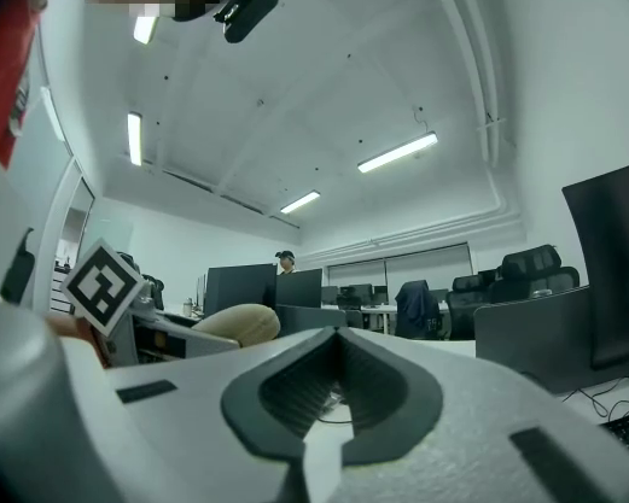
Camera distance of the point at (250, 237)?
Around 4.76m.
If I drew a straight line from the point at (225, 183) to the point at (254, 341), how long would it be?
Roughly 4.38m in a straight line.
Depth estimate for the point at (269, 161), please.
3.22m, roughly.
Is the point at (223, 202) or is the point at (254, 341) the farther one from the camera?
The point at (223, 202) is further away.
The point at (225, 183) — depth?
The point at (225, 183) sits about 3.79m away.
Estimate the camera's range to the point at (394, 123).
Depth: 2.16m.
